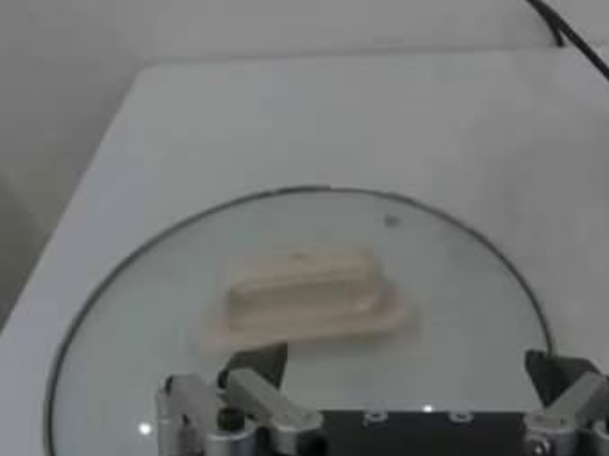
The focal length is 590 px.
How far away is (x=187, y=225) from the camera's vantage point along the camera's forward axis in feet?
1.41

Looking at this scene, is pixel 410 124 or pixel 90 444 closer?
pixel 90 444

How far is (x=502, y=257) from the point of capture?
0.38 meters

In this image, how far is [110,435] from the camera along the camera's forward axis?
1.039ft

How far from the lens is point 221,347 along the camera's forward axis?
0.32 meters

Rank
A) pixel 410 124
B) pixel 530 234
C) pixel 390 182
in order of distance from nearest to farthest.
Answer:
1. pixel 530 234
2. pixel 390 182
3. pixel 410 124

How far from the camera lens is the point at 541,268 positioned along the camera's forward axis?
1.221ft

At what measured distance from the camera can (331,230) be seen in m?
0.41

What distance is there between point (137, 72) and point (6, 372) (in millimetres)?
376

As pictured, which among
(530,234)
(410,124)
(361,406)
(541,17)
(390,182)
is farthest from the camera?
(541,17)

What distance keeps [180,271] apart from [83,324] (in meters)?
0.06

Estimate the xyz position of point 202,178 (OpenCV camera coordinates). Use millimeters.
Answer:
(-79, -39, 477)

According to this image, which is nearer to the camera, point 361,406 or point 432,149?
point 361,406

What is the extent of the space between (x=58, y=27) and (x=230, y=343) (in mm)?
445

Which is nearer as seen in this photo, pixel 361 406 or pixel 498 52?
pixel 361 406

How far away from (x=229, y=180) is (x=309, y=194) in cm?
7.1

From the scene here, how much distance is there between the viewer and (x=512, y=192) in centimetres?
42.9

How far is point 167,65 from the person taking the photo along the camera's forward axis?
627 millimetres

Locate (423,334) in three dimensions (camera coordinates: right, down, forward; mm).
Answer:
(69, 62, 339)

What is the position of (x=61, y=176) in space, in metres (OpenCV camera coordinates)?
(-0.280, -0.060, 0.728)

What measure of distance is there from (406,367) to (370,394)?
2.6 cm

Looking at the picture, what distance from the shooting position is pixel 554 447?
0.14m

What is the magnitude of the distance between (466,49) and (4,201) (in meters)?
0.57
